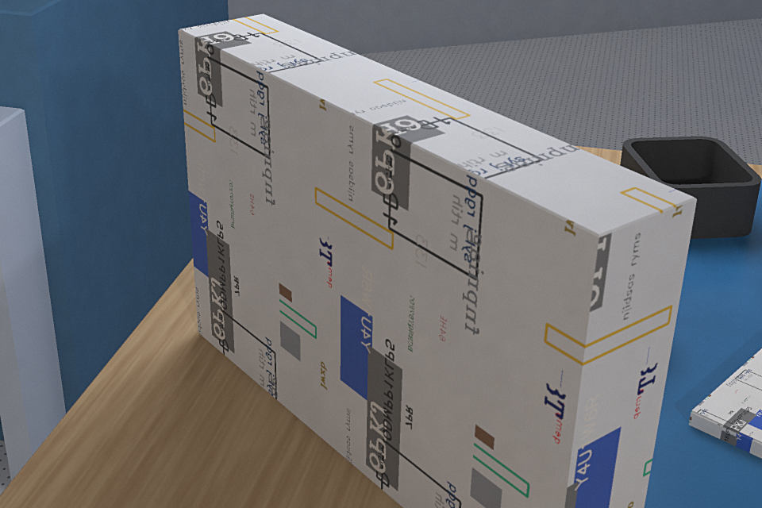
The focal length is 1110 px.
Operator: please estimate depth for the box at [428, 275]
Measure in cm. Leave out the unit.
Robot: 49.4
Operator: If I drew a straight line from the tray at [700, 167] to the point at [633, 432], how long would it be in cm? Leave out the unit.
Robot: 49.8
Operator: Is the point at [475, 459] nearer to the camera than the tray at [700, 167], or the other way round?
Robot: point at [475, 459]
Operator: From where the camera stands, is the point at [244, 277] or the point at [633, 432] closer?
Robot: point at [633, 432]
Operator: Looking at this photo, what's the depth of the point at [180, 156] in cm? Leave out the unit.
Robot: 231.8
